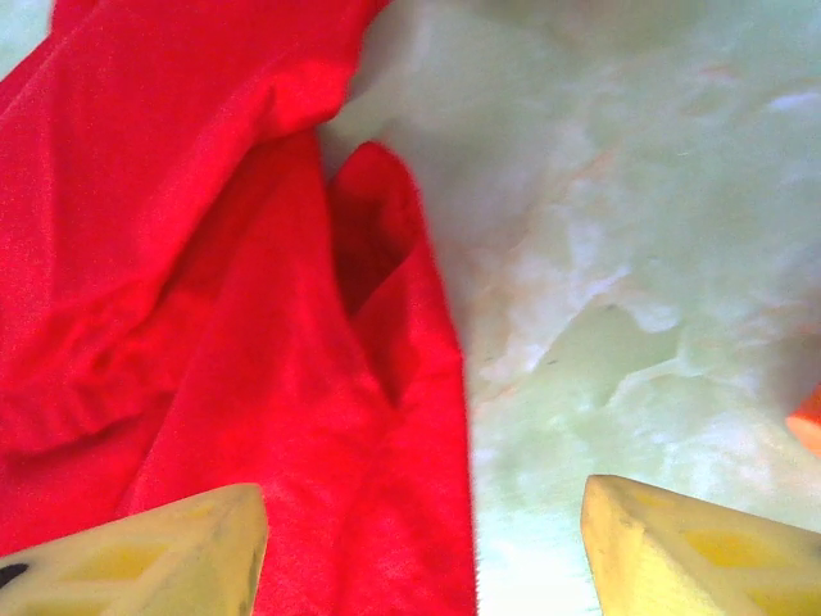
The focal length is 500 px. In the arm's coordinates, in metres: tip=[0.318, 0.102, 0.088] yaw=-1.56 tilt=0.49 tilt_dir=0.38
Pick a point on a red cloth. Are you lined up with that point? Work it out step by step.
Red cloth: at (223, 317)
Spot straight below the gripper: (465, 423)
Error right in the picture ≈ -0.072 m
Error up in the picture ≈ 0.037 m
Picture right, in the arm's axes = (cos(yaw), sin(yaw)) = (cos(-1.56), sin(-1.56)) = (0.011, -1.000)
Picture up, in the arm's axes = (-sin(yaw), cos(yaw)) = (1.000, 0.011)
Move = error right × picture right + error up × picture up = -0.072 × (0.011, -1.000) + 0.037 × (1.000, 0.011) = (0.036, 0.072) m
Goal = tip + move = (0.318, 0.102) + (0.036, 0.072) = (0.354, 0.174) m
Length of the move = √(0.036² + 0.072²) = 0.080 m
Lined up (within 0.02 m)? 0.080 ≥ 0.02, so no
